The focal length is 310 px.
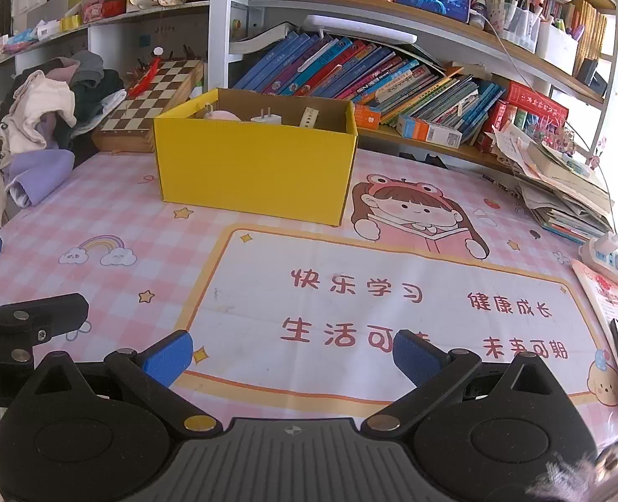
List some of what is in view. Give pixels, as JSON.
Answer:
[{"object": "power strip", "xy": [606, 256]}]

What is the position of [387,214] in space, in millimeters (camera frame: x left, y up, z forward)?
(-109, 51, 422)

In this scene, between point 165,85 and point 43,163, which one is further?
point 165,85

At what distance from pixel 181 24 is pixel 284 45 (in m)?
0.425

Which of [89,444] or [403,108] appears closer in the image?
[89,444]

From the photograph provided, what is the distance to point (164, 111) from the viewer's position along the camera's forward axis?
510 mm

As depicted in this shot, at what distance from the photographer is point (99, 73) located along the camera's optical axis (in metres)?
0.493

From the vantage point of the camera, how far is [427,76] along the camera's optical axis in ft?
1.933

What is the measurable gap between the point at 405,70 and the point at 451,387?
691 millimetres

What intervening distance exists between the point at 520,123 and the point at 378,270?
684 millimetres

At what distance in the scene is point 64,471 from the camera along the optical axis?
3.0 cm

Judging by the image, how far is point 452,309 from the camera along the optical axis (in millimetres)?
294

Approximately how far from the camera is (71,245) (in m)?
0.294

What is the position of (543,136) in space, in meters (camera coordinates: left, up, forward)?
(-0.587, 0.286, 0.573)

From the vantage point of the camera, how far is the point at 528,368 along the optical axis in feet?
0.228

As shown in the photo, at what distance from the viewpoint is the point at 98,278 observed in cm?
26.3

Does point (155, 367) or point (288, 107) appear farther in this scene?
point (288, 107)

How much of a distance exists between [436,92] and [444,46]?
19.5cm
